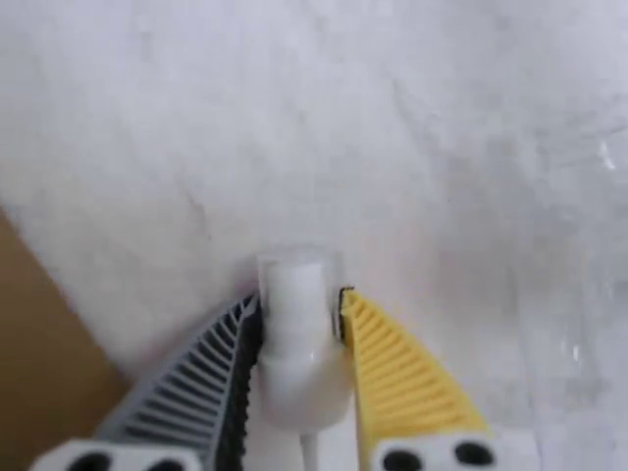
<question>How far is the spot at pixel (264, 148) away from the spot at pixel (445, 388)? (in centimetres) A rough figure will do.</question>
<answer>~7 centimetres</answer>
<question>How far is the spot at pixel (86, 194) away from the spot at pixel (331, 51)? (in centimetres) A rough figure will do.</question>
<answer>~7 centimetres</answer>
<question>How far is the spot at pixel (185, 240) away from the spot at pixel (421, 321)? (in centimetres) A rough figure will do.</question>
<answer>~7 centimetres</answer>
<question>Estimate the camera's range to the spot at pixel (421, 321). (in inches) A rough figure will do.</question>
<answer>~5 inches</answer>
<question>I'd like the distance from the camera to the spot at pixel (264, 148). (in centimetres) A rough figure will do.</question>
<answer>~11 centimetres</answer>
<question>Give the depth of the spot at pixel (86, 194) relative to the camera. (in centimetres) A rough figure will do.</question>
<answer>~11 centimetres</answer>
